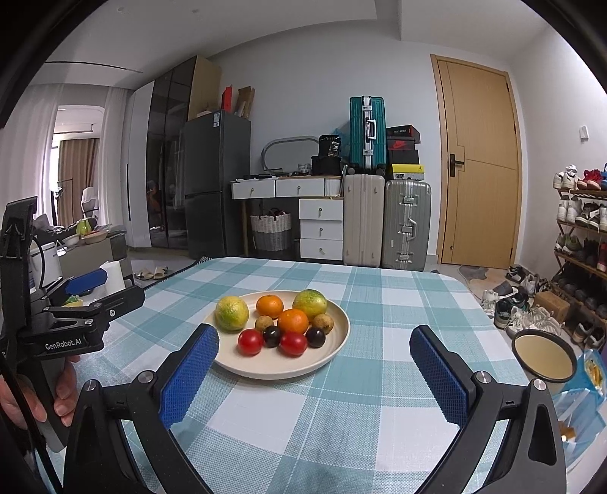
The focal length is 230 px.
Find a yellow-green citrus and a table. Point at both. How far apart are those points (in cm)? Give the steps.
Yellow-green citrus: at (231, 312), depth ≈ 33.0 cm
Table: at (379, 304), depth ≈ 44.8 cm
Difference in the image plane ≈ 25.5 cm
Depth difference = 44.8 - 33.0 = 11.8 cm
Straight-line distance = √(difference in the image plane² + depth difference²) = √(25.5² + 11.8²) = 28.1 cm
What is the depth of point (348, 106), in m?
2.504
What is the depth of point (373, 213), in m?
2.025
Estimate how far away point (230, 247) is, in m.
2.738
